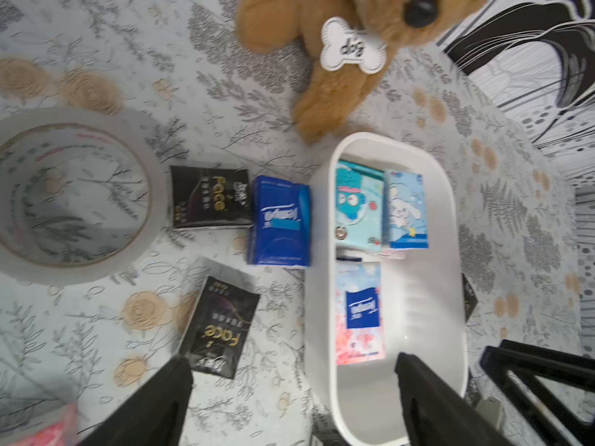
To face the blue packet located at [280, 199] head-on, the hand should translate 0.7 centimetres left and 0.6 centimetres up.
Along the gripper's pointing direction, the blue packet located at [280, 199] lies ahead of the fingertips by 14.6 centimetres.
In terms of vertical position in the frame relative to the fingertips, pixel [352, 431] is further down.
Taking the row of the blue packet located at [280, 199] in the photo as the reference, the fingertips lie below it.
